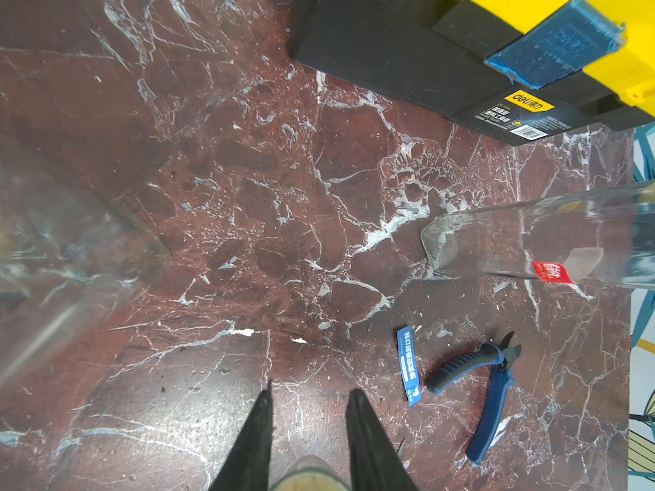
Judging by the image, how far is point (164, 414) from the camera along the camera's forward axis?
8.16 inches

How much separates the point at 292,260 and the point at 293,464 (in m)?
0.197

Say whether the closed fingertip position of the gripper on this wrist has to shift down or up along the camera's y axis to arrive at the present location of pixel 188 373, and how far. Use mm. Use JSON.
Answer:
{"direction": "down", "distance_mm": 47}

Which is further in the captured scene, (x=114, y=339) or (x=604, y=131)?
(x=604, y=131)

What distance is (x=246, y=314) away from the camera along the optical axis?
236 millimetres

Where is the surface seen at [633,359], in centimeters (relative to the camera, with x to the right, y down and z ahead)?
(56.9, 20.0, 55.2)

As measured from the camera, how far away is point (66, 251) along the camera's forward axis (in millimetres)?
183

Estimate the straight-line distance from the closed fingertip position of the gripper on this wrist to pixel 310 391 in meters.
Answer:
0.184

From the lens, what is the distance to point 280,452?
24.5cm

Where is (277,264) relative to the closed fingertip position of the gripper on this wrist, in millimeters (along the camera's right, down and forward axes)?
(-41, -34, 154)

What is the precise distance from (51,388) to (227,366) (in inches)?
4.59

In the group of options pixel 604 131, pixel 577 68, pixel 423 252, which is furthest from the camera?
pixel 604 131

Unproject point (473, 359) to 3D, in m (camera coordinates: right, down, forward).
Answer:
(0.169, 0.124, 0.333)

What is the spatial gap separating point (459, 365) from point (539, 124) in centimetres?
27.1

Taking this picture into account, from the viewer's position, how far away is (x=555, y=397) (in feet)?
1.414

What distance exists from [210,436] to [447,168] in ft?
1.179

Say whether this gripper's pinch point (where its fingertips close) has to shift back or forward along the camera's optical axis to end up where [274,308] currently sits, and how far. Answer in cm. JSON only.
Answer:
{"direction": "forward", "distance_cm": 15.2}

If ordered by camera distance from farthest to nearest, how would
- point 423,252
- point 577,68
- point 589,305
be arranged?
point 589,305 > point 423,252 > point 577,68

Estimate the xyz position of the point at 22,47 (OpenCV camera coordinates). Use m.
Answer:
(-0.209, -0.127, 0.174)

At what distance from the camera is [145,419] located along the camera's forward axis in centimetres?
20.2

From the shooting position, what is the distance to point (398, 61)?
0.793 ft

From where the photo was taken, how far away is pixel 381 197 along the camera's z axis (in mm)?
301

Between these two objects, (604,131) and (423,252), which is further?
(604,131)

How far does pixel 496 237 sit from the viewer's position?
250mm

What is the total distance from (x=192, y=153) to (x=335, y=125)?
13.9cm

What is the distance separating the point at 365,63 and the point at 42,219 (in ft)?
0.910

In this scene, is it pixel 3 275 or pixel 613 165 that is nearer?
pixel 3 275
